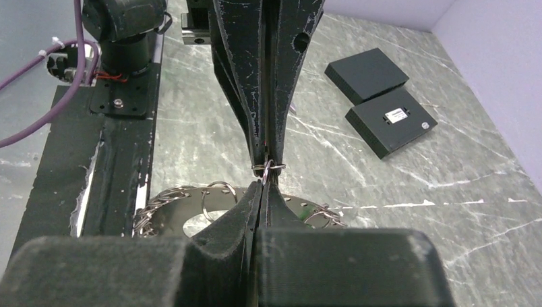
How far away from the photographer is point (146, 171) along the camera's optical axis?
0.371 m

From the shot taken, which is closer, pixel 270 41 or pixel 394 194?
pixel 270 41

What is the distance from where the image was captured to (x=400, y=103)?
1.804 feet

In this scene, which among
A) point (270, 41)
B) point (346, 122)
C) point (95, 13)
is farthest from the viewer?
point (346, 122)

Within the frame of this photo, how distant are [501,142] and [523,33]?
0.231m

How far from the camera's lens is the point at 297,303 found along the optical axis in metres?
0.029

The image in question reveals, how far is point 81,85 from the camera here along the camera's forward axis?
0.412 meters

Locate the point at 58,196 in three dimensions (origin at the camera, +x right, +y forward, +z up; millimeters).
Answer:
(-235, 326, -48)

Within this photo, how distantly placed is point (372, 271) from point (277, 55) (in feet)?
0.393

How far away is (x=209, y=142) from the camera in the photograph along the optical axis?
1.379 feet

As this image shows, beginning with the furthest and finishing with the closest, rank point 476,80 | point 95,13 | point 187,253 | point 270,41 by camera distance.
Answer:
point 476,80, point 95,13, point 270,41, point 187,253

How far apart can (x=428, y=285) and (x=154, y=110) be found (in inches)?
17.38

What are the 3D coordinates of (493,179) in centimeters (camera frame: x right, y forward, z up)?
(42.3, 54.2, -4.8)

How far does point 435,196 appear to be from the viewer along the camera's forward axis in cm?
47.9

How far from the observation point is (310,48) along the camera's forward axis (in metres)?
0.609

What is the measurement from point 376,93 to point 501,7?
400mm

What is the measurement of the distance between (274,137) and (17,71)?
0.425 metres

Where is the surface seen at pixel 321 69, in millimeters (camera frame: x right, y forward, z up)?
(102, 581, 167)

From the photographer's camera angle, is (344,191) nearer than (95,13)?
No

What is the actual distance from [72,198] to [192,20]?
0.878ft

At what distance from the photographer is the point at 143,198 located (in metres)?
0.353

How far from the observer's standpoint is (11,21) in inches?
17.23

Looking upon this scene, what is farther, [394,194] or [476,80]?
[476,80]
